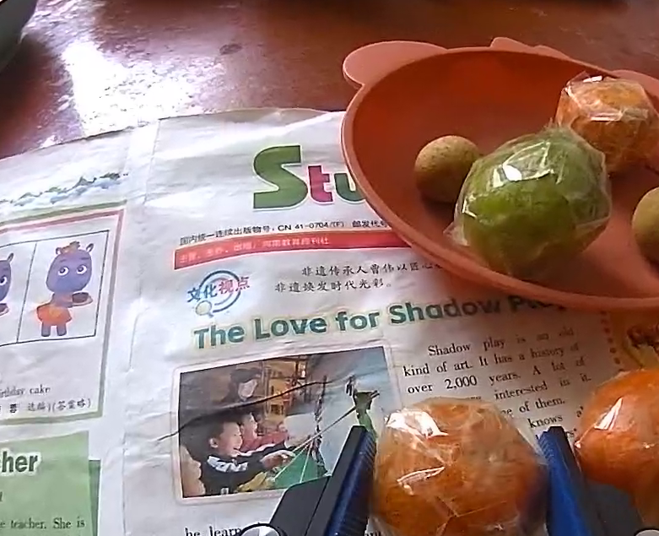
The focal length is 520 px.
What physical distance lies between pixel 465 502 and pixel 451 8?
29.6 cm

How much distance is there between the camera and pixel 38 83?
259 millimetres

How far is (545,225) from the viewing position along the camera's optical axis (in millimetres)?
123

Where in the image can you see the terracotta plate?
[387,202]

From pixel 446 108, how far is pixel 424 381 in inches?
4.55

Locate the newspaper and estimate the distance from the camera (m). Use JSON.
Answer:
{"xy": [31, 371], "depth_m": 0.145}

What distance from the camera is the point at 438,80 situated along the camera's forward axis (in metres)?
0.199

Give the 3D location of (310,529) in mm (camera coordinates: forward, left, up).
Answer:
(82, 5, -44)

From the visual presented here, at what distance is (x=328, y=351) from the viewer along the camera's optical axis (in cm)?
14.5

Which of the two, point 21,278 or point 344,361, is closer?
point 344,361

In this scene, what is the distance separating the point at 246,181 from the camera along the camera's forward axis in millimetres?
186

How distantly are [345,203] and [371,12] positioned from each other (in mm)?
170

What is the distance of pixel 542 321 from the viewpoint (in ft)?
0.488

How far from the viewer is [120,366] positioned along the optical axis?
0.145 meters

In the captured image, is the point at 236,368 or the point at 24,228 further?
the point at 24,228

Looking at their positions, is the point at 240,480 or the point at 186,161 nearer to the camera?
the point at 240,480

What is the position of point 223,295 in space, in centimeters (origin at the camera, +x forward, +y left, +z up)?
(15.8, 3.3, -0.8)

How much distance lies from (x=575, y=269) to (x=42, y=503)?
179 mm

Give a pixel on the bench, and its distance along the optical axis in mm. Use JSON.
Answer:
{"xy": [184, 33], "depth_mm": 277}

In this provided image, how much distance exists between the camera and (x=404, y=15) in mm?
284
